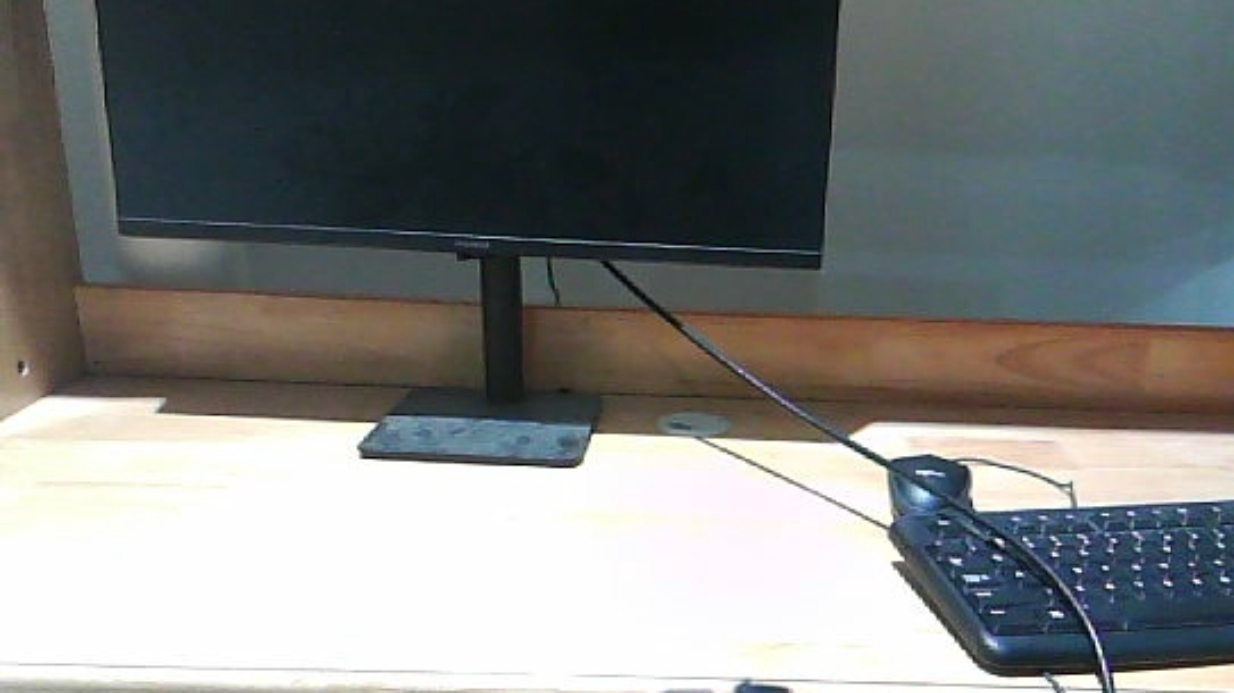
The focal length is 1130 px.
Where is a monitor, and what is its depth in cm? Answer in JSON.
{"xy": [467, 117], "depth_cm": 83.8}
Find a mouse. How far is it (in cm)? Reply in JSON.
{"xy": [930, 487], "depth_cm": 80.5}
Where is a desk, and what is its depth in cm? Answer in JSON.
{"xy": [457, 571], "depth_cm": 69.8}
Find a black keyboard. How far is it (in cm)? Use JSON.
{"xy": [1205, 575], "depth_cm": 68.1}
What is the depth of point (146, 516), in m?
0.75
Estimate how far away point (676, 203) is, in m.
0.86
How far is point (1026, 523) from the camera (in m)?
0.73
